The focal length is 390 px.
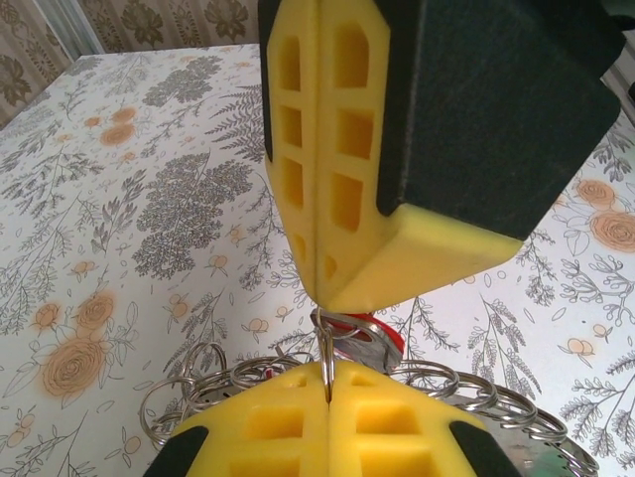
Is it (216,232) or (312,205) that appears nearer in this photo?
(312,205)

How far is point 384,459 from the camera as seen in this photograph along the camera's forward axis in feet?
0.194

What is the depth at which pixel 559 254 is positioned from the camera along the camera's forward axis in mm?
274

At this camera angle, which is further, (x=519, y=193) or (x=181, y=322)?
(x=181, y=322)

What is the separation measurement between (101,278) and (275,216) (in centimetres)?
14.9

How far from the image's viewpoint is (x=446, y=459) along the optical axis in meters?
0.055

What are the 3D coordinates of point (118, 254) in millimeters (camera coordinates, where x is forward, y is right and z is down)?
(324, -171, 13)

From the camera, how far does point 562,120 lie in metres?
0.065

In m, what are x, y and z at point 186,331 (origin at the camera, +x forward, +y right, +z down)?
(0.270, -0.095, 0.065)

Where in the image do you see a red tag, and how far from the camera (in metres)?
[389, 344], 0.118 metres

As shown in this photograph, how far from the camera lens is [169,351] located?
0.261 meters

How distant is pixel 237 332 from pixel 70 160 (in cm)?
30.9

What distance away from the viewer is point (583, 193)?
12.08 inches

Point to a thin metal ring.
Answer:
[325, 351]

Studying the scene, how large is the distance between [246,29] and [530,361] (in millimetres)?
594

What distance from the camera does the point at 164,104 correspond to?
475 millimetres

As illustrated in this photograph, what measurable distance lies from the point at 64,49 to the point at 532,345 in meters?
0.762

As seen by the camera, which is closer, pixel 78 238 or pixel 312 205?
pixel 312 205

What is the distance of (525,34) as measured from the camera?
5.4cm
